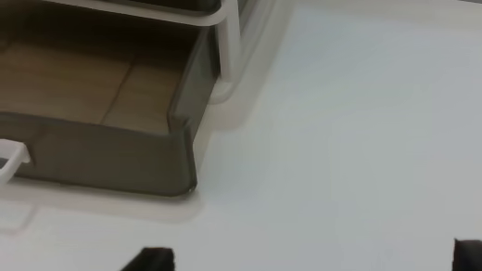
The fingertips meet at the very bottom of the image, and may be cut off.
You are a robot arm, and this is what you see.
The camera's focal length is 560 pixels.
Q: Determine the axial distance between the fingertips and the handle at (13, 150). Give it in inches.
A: about 10 inches
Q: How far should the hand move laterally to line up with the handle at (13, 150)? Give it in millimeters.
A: 191 millimeters to the left
